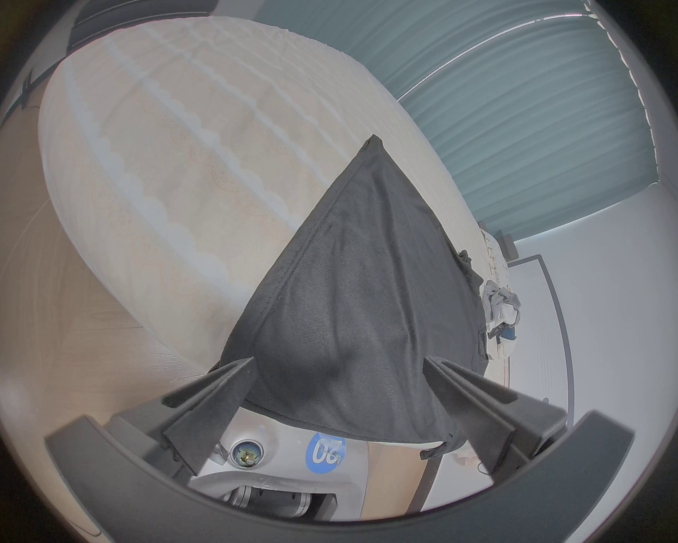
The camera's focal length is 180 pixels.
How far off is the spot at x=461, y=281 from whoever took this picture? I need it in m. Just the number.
0.404

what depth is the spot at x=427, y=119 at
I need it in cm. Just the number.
107.6

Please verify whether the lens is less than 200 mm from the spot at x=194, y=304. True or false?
true

